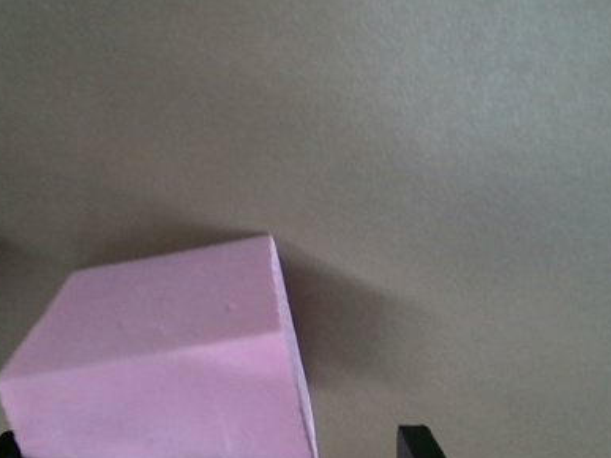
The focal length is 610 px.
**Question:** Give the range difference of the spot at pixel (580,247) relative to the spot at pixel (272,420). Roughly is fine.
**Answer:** roughly 6 cm

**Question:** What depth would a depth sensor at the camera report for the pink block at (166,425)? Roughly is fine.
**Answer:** roughly 13 cm

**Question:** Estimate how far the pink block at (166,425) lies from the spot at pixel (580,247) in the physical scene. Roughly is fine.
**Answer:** roughly 13 cm

